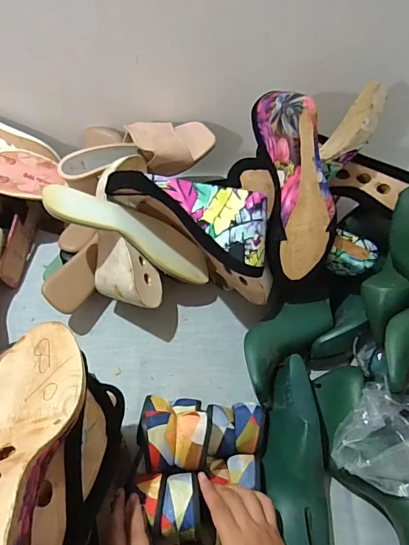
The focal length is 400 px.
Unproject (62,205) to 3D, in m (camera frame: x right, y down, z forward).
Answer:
(-0.176, -0.081, 0.507)

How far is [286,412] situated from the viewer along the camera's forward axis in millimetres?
474

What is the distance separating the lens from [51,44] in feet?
1.980

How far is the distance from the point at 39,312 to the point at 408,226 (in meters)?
0.528

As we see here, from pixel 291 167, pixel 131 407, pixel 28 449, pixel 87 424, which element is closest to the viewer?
pixel 28 449

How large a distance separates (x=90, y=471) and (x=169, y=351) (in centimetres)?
23.8

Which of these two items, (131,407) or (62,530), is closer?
(62,530)

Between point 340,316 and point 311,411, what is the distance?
0.169m

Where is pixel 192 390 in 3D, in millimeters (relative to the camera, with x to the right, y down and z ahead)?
(-17, 164, 547)

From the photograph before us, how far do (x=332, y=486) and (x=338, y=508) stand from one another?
2.5 cm

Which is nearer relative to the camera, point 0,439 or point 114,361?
point 0,439

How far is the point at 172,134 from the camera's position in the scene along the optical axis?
0.640 m

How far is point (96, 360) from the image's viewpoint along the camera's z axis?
0.566 metres

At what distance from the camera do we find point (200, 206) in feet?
1.633

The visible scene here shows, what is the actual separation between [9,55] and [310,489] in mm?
705

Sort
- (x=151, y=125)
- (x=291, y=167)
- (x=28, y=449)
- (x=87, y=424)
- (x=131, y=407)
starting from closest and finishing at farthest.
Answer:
(x=28, y=449) < (x=87, y=424) < (x=291, y=167) < (x=131, y=407) < (x=151, y=125)

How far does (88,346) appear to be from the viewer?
0.579 meters

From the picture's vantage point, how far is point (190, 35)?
588 mm

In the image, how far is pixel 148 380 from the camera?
0.554 m

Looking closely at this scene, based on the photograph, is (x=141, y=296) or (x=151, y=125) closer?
(x=141, y=296)

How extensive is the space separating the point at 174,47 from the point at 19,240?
363 mm

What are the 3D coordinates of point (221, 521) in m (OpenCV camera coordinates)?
(0.016, 0.240, 0.369)

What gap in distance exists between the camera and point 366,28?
0.649m
